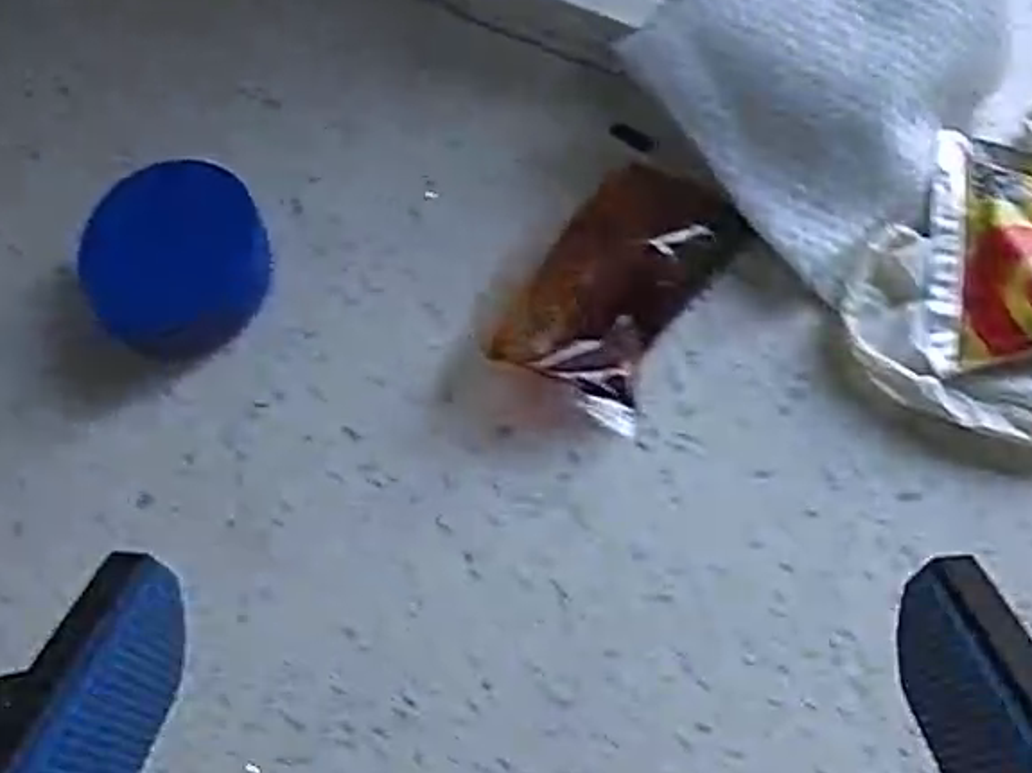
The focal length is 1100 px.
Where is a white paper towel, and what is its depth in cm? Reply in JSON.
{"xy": [830, 79], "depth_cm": 24.4}
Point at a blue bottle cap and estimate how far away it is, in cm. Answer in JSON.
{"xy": [173, 260], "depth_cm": 23.6}
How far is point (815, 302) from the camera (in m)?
0.249
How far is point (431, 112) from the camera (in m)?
0.279
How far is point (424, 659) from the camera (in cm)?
21.1
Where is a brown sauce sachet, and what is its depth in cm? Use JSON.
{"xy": [607, 293], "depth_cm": 24.1}
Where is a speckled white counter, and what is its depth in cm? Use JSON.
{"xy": [444, 671], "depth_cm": 20.9}
